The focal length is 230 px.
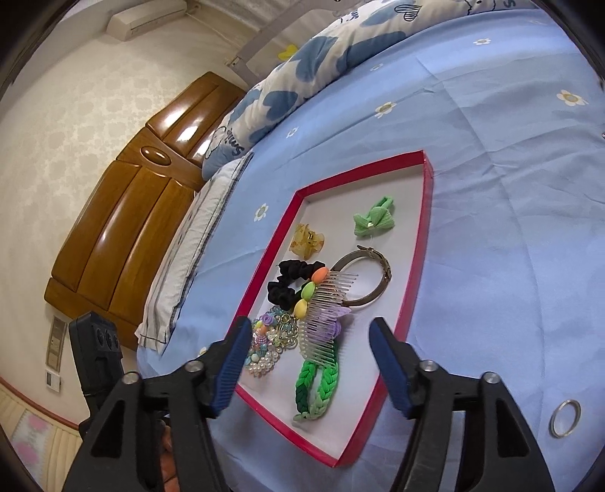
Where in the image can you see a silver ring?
(565, 418)

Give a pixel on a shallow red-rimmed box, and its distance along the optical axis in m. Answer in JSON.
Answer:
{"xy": [416, 265], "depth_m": 0.158}

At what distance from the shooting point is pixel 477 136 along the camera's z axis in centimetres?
17.9

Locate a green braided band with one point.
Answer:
(317, 385)

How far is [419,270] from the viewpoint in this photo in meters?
0.166

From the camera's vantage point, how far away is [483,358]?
0.107 metres

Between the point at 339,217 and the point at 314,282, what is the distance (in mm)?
115

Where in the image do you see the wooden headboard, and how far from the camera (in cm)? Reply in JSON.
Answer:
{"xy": [125, 211], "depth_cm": 80.8}

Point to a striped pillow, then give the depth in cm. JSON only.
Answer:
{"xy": [197, 242], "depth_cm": 65.1}

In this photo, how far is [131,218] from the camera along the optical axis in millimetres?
825

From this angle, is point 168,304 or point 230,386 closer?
point 230,386

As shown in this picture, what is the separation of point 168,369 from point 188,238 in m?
0.395

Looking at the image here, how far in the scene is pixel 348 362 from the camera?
17.5cm

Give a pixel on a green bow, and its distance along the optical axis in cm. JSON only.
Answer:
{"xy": [374, 221], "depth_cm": 21.9}

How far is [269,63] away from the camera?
1177 millimetres

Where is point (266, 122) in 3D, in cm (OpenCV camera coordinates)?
(-15.9, -52.7, 77.0)

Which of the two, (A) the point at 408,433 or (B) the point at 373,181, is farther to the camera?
(B) the point at 373,181

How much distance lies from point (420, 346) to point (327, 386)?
0.251 feet

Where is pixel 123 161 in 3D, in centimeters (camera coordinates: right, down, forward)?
(-91.5, -48.9, 80.6)

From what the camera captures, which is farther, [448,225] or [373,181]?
[373,181]

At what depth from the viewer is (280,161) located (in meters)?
0.549

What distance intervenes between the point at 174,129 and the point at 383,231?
1338mm

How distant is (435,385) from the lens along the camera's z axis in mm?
62
